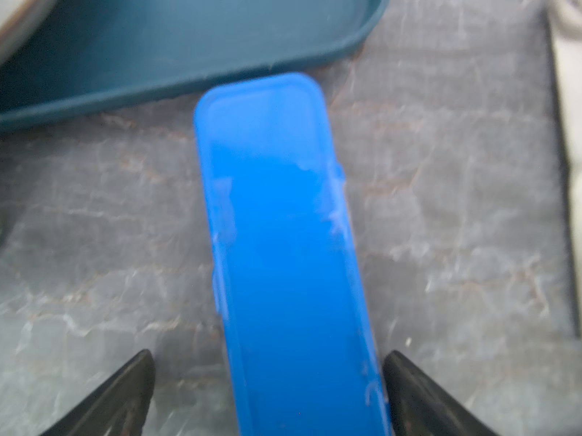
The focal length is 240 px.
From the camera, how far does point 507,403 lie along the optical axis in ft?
0.341

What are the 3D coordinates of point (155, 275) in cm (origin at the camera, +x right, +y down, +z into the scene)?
(-5.6, 2.2, 9.6)

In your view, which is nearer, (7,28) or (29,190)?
(7,28)

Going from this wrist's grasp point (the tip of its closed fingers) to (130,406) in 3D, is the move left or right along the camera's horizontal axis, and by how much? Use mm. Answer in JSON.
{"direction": "left", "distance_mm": 44}

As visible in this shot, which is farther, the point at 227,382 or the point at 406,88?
the point at 406,88

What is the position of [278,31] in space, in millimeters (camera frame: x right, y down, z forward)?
(-6, -78, 110)

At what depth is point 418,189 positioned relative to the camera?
11.1 centimetres

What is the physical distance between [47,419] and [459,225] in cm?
18.3

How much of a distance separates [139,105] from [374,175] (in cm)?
10.7

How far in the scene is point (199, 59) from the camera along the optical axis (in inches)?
4.14

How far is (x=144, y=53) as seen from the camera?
103mm

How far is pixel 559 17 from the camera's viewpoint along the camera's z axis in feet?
0.405

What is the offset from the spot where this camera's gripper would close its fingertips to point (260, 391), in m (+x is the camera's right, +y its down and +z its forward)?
(-0.002, 0.002, -0.016)

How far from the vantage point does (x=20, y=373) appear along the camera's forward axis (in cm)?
8.7

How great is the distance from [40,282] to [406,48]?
185mm

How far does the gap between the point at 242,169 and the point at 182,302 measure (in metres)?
0.057

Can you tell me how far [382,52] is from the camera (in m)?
0.116

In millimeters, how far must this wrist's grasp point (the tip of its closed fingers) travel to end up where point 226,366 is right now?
18

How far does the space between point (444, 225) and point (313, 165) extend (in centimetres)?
6.4

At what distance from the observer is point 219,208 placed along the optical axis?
0.083m

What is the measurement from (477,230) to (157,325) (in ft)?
0.454

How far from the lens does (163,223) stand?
98mm

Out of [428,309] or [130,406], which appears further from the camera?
[428,309]

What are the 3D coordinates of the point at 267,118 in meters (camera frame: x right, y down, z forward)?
(-0.009, -0.034, 0.088)

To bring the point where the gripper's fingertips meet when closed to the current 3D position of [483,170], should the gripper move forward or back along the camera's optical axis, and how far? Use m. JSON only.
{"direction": "forward", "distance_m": 0.020}
